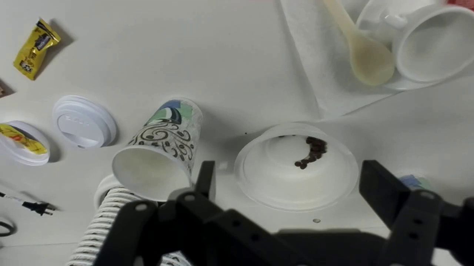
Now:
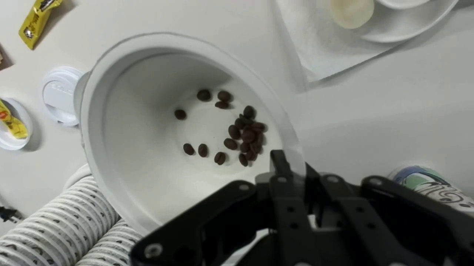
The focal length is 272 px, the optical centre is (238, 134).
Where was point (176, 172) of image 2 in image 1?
hidden
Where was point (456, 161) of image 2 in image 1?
[443, 170]
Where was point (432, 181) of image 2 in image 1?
hidden
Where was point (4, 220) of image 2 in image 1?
[41, 214]
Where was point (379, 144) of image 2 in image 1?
[381, 159]
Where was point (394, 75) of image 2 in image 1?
[403, 110]
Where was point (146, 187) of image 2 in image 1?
hidden
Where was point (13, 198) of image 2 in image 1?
[43, 194]
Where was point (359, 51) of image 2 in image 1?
[374, 92]
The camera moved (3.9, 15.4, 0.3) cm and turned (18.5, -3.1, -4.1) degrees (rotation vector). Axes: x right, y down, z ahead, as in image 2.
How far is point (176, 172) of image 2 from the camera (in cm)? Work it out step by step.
Same point in image 1: hidden, so can't triangulate
Depth by eye: about 22.7 cm
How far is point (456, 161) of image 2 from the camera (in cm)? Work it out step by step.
Same point in image 1: (443, 170)
Lens distortion: small
Corrected for the turn = (443, 170) rotated by (-18.5, 3.1, 4.1) degrees = (486, 290)
Parallax in y = 290 - 161 = 129 px
Pixels from centre = 290 - 134 = 156 px
Depth = (focal length * move down - pixels from centre * move ahead) / parallax = (272 * 15.4 - 156 * 0.3) / 129 = (4188.8 - 46.8) / 129 = 4142 / 129 = 32.1 cm
